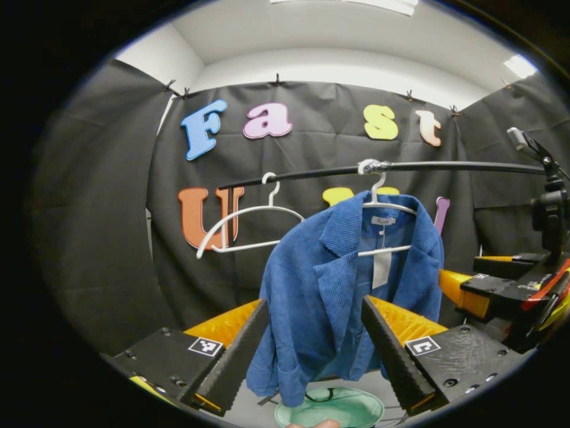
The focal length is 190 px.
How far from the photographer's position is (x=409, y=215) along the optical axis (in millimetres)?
301

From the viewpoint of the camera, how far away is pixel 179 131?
725mm

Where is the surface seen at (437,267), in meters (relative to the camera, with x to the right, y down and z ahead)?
(0.286, 0.119, 0.262)

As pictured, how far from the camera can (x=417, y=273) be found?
0.27 meters

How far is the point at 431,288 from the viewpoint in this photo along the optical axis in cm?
25.5

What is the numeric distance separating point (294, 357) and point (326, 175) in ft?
1.33

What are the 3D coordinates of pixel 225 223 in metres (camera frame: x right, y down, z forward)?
(-0.109, 0.018, 0.333)

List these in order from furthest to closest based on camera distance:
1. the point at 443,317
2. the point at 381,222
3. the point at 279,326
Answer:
1. the point at 443,317
2. the point at 381,222
3. the point at 279,326

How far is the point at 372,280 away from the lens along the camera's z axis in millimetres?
304

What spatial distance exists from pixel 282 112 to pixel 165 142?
57.4cm

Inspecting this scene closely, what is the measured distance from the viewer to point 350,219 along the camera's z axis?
0.865 ft

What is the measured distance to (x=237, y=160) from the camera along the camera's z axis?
2.403 ft

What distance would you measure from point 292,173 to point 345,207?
16.4cm

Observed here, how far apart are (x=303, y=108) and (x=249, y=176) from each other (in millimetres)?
416

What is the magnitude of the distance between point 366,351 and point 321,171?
1.545ft

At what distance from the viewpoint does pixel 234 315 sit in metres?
0.11

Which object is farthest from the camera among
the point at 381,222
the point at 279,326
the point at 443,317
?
the point at 443,317

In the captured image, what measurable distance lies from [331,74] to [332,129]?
427 millimetres

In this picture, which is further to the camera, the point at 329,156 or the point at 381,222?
the point at 329,156

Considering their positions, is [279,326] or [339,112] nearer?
[279,326]

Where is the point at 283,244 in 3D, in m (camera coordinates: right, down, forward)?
(-0.003, 0.052, 0.280)

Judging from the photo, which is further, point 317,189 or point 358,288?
point 317,189

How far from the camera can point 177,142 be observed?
72.6cm
